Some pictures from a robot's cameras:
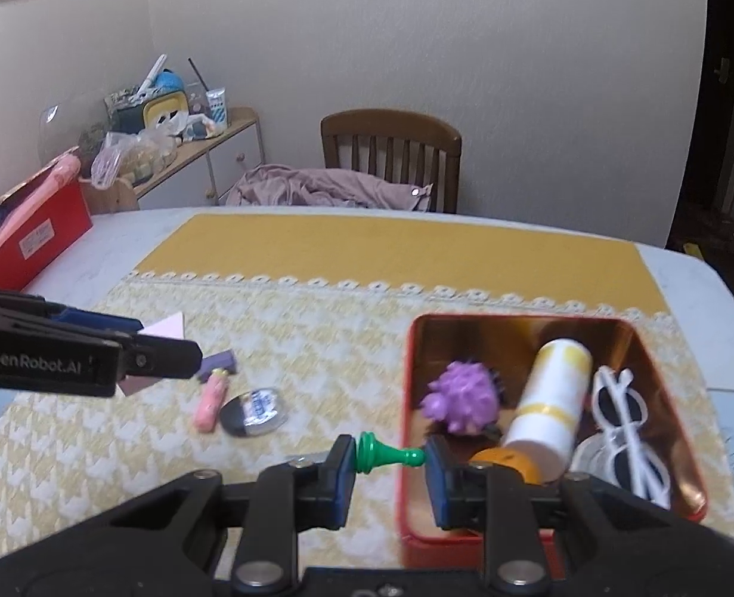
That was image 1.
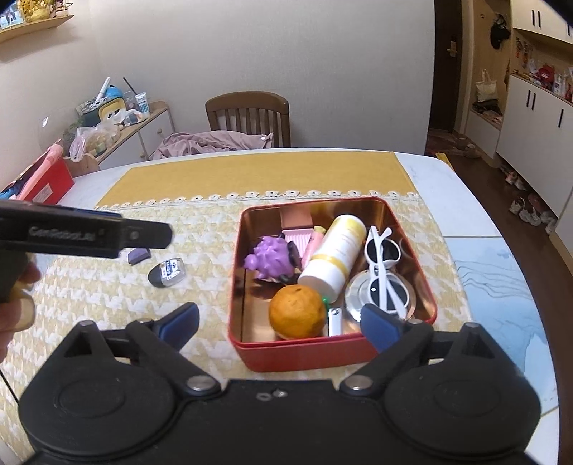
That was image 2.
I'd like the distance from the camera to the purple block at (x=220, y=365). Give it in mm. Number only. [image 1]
378
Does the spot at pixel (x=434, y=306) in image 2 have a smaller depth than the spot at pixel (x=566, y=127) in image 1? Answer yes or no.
Yes.
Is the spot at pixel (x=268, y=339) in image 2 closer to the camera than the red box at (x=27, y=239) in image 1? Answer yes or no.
Yes.
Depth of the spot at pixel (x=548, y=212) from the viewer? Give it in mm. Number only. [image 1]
1235
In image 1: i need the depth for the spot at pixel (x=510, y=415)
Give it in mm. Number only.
313
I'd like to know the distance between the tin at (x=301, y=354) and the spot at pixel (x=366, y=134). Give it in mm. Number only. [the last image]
1214
